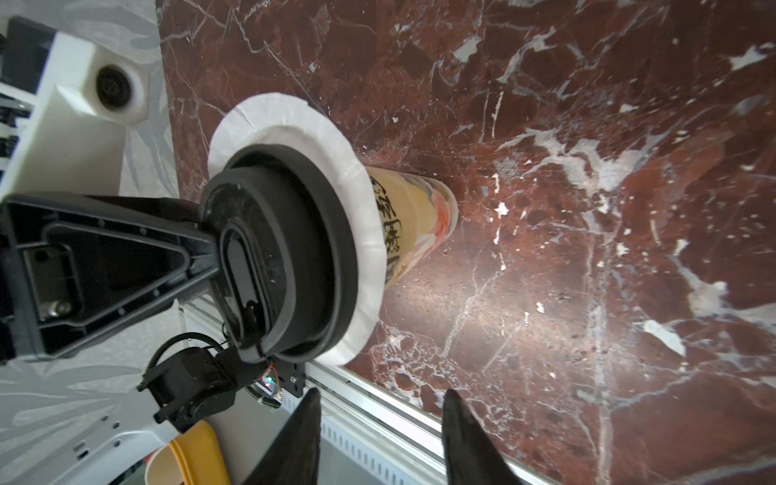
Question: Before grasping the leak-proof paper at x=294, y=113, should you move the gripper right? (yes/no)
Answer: no

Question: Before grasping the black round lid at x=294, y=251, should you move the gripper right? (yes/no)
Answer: no

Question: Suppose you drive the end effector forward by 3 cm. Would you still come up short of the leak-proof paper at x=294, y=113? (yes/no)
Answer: yes

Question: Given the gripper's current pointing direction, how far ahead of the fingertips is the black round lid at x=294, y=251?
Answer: about 0.020 m

